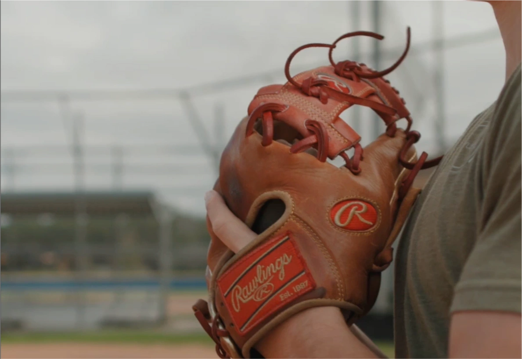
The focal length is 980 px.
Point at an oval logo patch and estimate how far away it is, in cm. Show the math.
Location: (354, 215)
Opposite edges: (330, 213), (377, 217)
Size in the image = √((377 − 330)² + (217 − 213)²) = 47 px
Actual size ≈ 4.0 cm
Depth = focal length × actual size ÷ size in the image = 980 × 4.0 ÷ 47 = 83.4 cm
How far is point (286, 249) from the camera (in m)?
0.803
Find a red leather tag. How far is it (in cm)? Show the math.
Location: (264, 282)
Opposite edges: (229, 312), (298, 251)
Size in the image = √((298 − 229)² + (312 − 251)²) = 92 px
Actual size ≈ 7.6 cm
Depth = focal length × actual size ÷ size in the image = 980 × 7.6 ÷ 92 = 81.0 cm
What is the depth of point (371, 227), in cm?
82.4
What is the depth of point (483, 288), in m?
0.622
